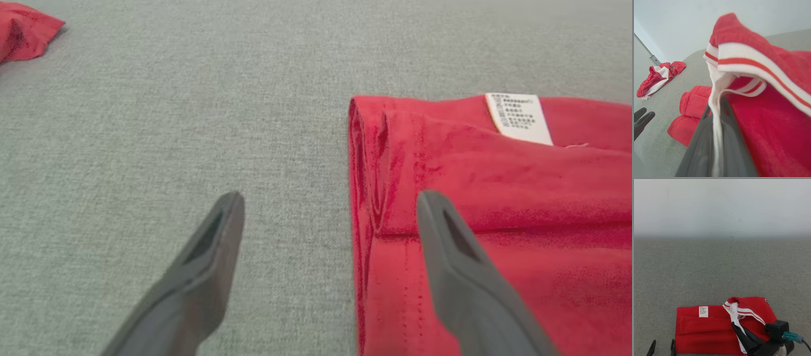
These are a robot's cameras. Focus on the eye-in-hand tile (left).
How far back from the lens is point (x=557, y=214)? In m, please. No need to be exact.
0.16m.
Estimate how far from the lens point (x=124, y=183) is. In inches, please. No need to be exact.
8in.
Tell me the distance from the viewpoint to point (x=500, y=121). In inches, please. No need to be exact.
8in.
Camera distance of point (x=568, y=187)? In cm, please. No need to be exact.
16cm.
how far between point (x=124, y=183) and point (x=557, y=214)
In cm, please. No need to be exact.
18cm.
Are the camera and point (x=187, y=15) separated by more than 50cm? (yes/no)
No.
